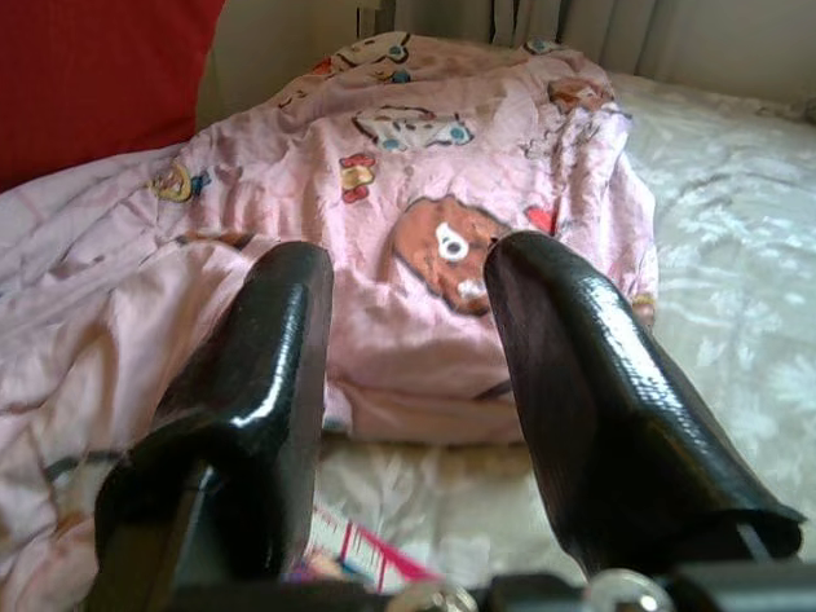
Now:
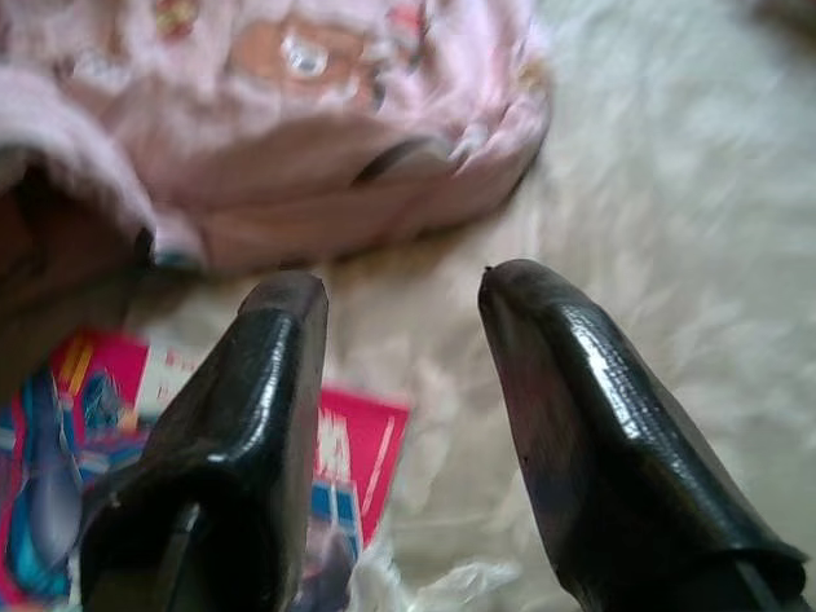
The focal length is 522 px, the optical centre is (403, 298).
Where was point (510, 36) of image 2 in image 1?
[628, 259]
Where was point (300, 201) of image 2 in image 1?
[432, 400]
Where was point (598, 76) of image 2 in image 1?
[699, 312]
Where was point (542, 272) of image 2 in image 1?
on the gripper
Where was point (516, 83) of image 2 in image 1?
hidden
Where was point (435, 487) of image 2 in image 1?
out of view
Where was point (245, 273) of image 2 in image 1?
[376, 442]
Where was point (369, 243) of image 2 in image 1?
[475, 442]
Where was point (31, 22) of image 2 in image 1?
[254, 167]
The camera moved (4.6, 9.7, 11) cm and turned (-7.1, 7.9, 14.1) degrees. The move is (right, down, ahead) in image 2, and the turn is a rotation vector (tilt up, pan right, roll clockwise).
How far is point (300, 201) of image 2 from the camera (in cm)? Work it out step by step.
In image 1: (432, 400)
Lens distortion: small
Without the rotation = (432, 400) rotated by (7.1, -7.9, -14.1) degrees = (376, 333)
Shift in y = 333 - 201 = 132 px
Pixels from centre = 333 - 298 = 35 px
Depth = (focal length * move down - pixels from centre * move ahead) / shift = (522 * 9.7 - 35 * 11) / 132 = (5063.4 - 385) / 132 = 4678.4 / 132 = 35.4 cm
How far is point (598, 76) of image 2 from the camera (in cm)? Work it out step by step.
In image 1: (699, 312)
Lens distortion: small
Without the rotation = (699, 312) rotated by (7.1, -7.9, -14.1) degrees = (601, 188)
Shift in y = 188 - 76 = 112 px
Pixels from centre = 188 - 298 = -110 px
Depth = (focal length * move down - pixels from centre * move ahead) / shift = (522 * 9.7 - (-110) * 11) / 112 = (5063.4 - (-1210)) / 112 = 6273.4 / 112 = 56.0 cm
